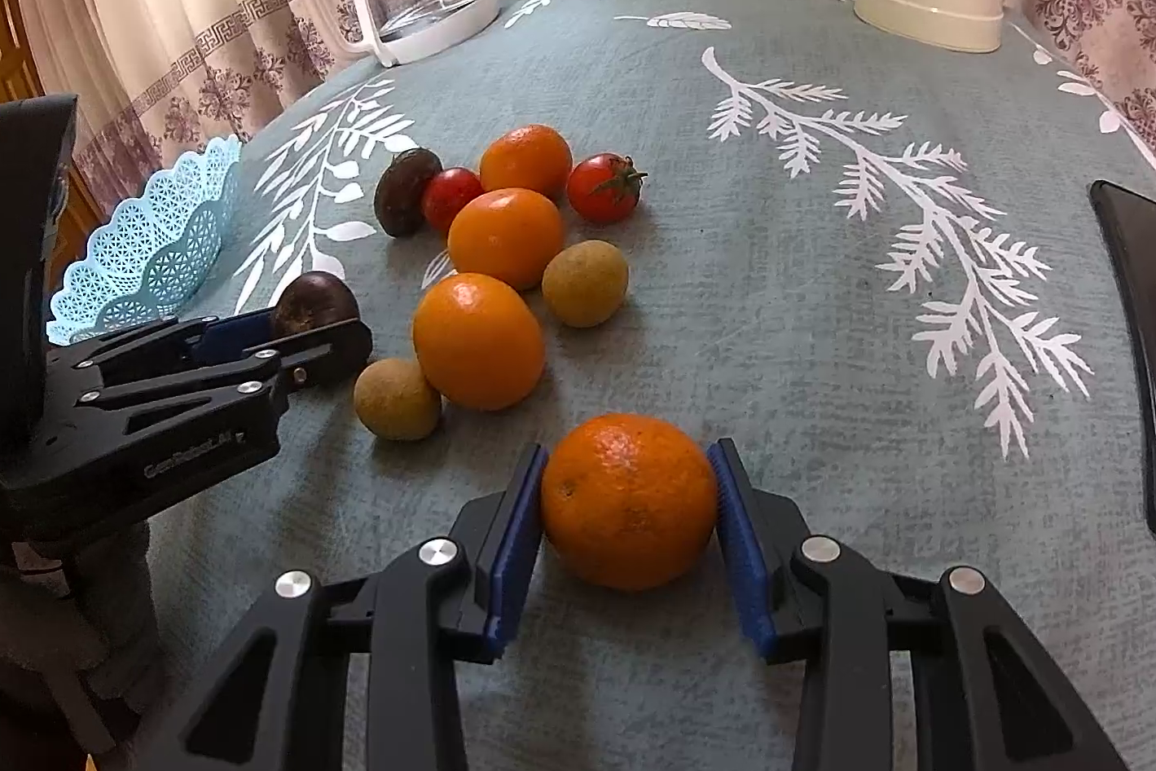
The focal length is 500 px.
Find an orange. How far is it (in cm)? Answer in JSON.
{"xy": [626, 483], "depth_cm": 9.2}
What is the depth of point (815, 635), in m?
0.061
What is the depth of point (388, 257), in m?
0.212
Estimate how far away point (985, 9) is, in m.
0.235
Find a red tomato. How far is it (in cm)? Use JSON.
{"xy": [603, 189], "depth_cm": 17.9}
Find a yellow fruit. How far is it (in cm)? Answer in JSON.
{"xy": [585, 281], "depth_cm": 14.8}
